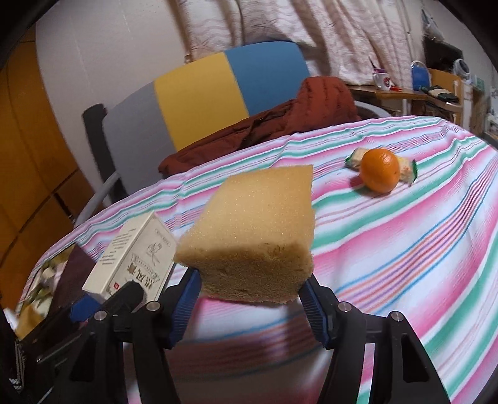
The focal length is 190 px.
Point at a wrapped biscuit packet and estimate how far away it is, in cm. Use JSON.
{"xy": [405, 168], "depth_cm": 17.6}
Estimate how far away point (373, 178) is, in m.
0.171
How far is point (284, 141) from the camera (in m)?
0.349
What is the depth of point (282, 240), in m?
0.083
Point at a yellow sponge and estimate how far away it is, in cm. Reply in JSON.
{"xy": [258, 230], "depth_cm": 9.0}
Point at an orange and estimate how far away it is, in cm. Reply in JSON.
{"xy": [380, 174], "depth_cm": 16.3}
